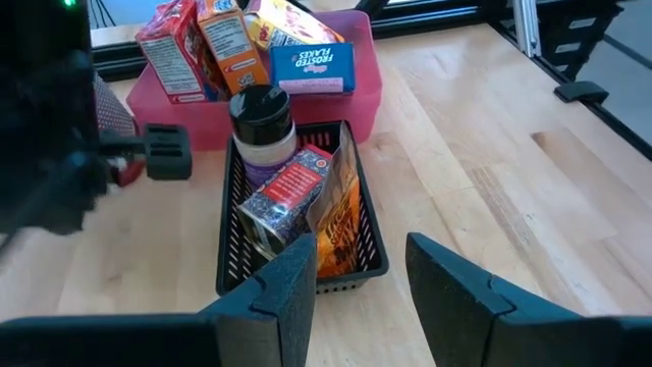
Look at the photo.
The three-part move needed to put the fingertips on the black-lidded jar @ x=263, y=121 is 5.5 centimetres left, 2.0 centimetres up and 13.0 centimetres forward.
Looking down the gripper's axis, the fingertips are behind the spice packet @ x=290, y=199 by 12.0 centimetres.
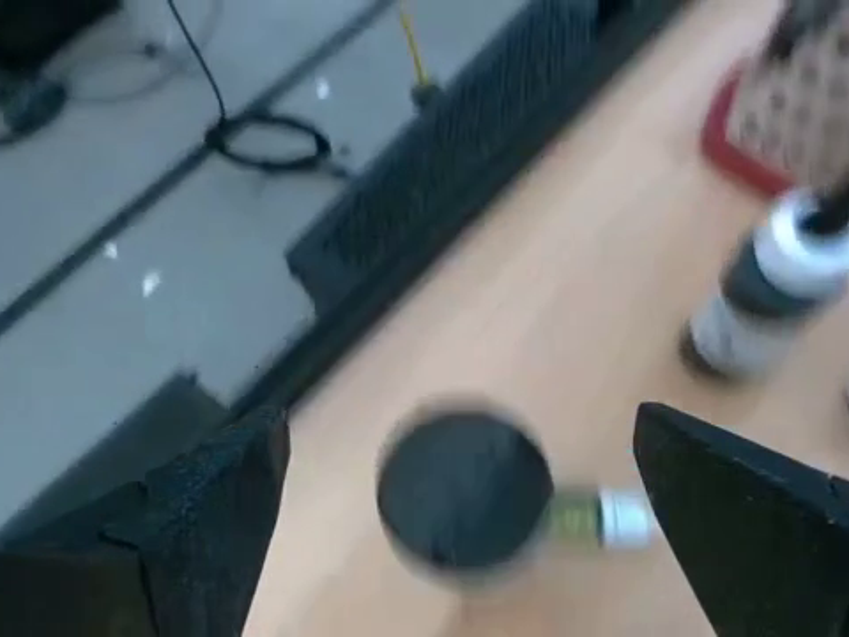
The three-part move needed to put the fingertips on the dark-lidded jar @ x=462, y=492 is 0.4 centimetres right, 3.2 centimetres down and 2.1 centimetres forward.
Looking down the gripper's axis, the fingertips are behind the tiny bottle @ x=612, y=519 by 8.5 centimetres.
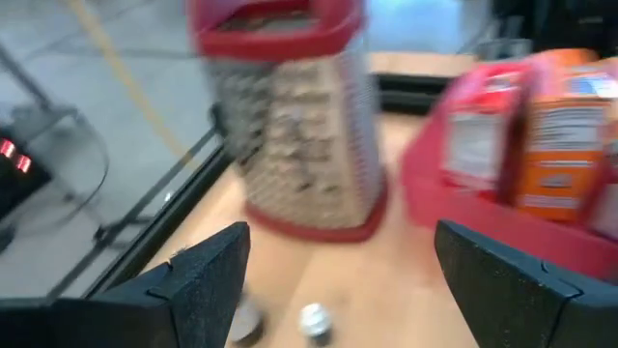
The three-part move needed to put the fingertips on the grater @ x=289, y=115 is 2.7 centimetres left, 2.0 centimetres up and 12.8 centimetres forward.
Looking down the gripper's axis, the fingertips are behind the red tray @ x=424, y=184 by 14.2 centimetres.
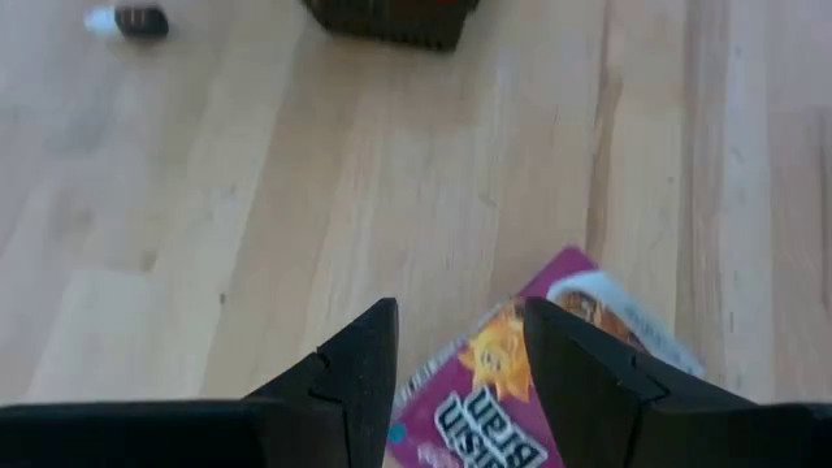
The three-part move needed to put the fingertips on the box @ x=499, y=365 is 2.2 centimetres right, 5.1 centimetres down and 4.5 centimetres forward.
